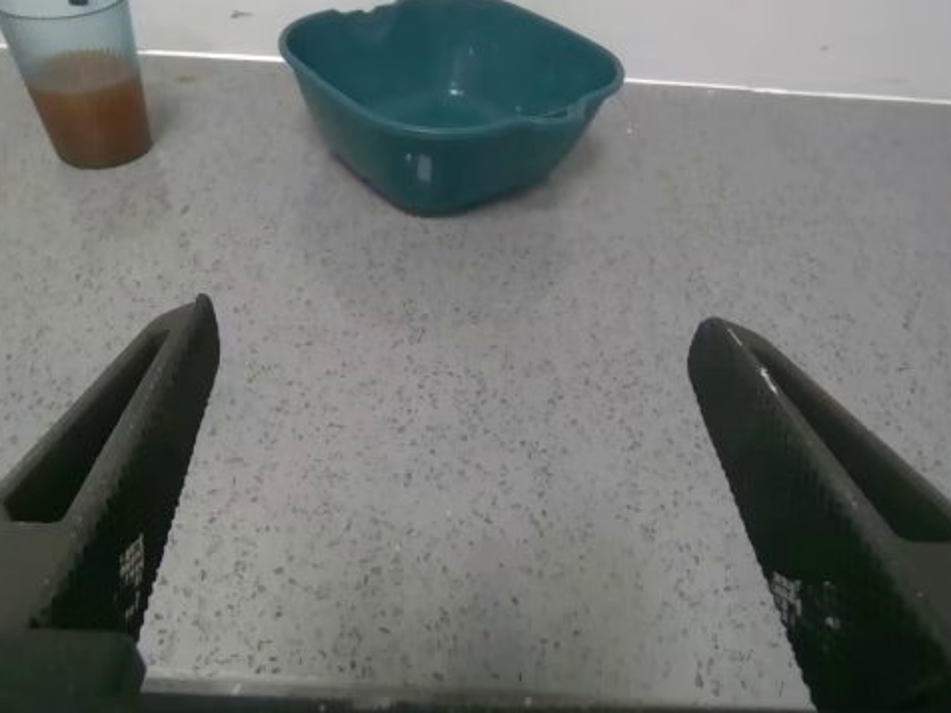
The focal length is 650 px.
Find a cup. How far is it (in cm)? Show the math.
Pixel: (68, 30)
Opposite edges: (26, 85), (138, 66)
Span in pixels = √((138 - 26)² + (85 - 66)²) = 114 px
True span ≈ 7.4 cm
Depth = focal length · true span / span in pixels = 650 · 7.4 / 114 = 42.2 cm
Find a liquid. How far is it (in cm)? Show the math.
Pixel: (86, 86)
Opposite edges: (76, 52), (105, 166)
Span in pixels = √((105 - 76)² + (166 - 52)²) = 118 px
True span ≈ 8.0 cm
Depth = focal length · true span / span in pixels = 650 · 8.0 / 118 = 44.1 cm
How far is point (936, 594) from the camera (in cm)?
6.9
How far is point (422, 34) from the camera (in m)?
0.537
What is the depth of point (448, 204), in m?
0.438
